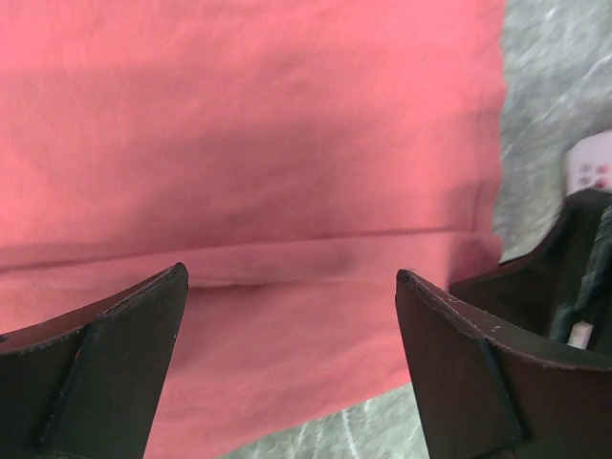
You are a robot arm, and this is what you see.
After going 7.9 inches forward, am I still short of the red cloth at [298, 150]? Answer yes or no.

No

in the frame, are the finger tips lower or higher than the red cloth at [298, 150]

Lower

